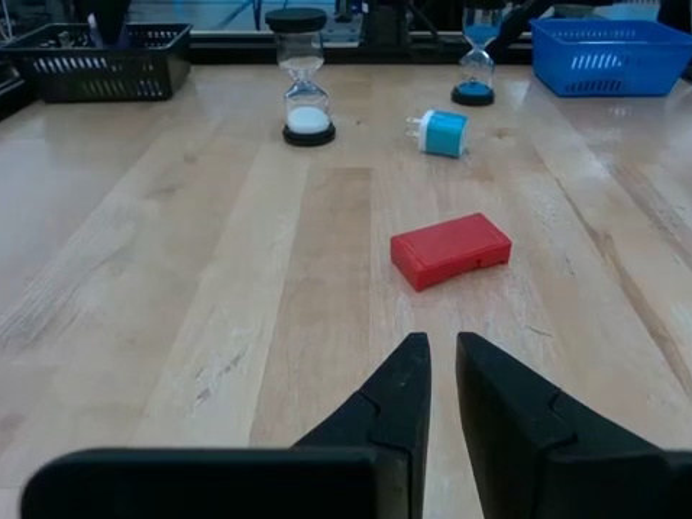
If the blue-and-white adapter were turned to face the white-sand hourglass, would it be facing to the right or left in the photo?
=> left
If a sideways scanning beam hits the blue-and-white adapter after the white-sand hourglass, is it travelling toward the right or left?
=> right
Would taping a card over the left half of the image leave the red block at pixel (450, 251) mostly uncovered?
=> yes
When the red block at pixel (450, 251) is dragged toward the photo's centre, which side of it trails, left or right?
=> right
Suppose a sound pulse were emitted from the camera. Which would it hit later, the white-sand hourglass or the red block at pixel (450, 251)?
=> the white-sand hourglass
